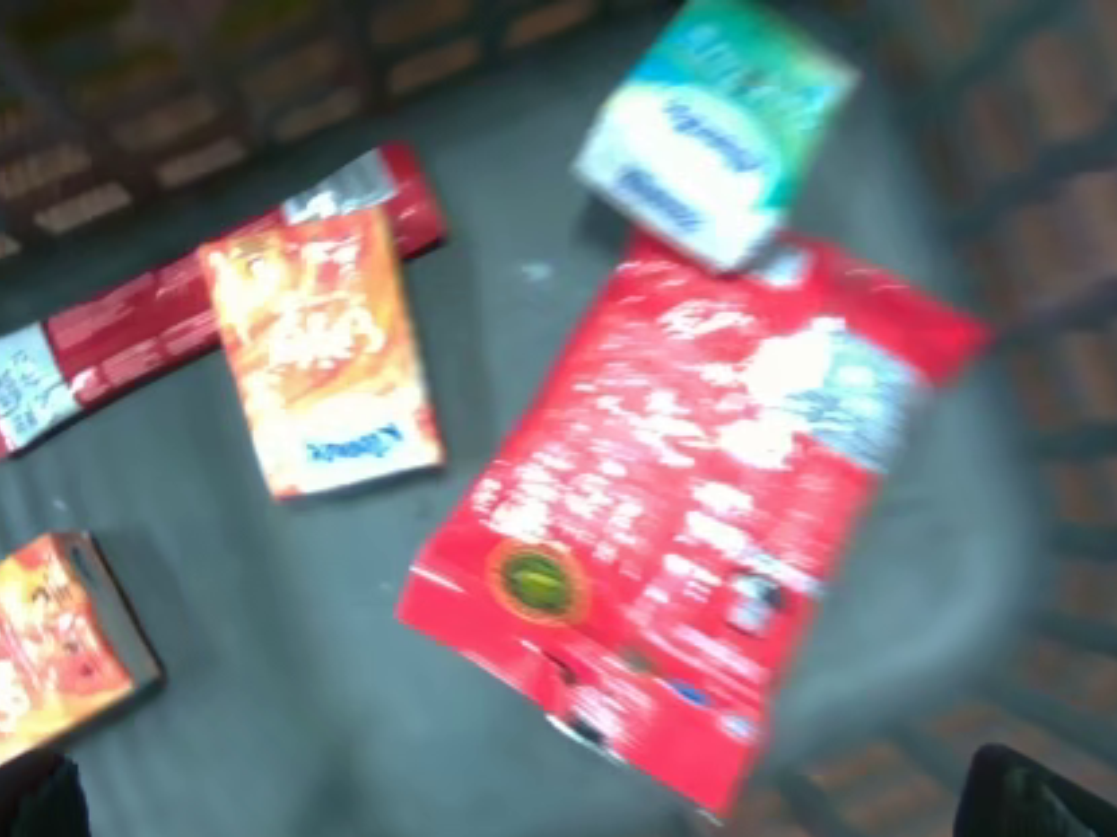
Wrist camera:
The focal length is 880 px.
Query: Distance of the red packet at <620, 574> relative to the orange packet at <302, 278>?
Options: 12 cm | 6 cm
Result: 12 cm
Query: What's the minimum gripper opening that fits around the orange packet at <302, 278>?
Options: 10 cm | 5 cm
Result: 5 cm
Query: Could you tell me how long the red packet at <620, 574> is in the real world?
Options: 16 cm | 7 cm | 10 cm | 4 cm
Result: 16 cm
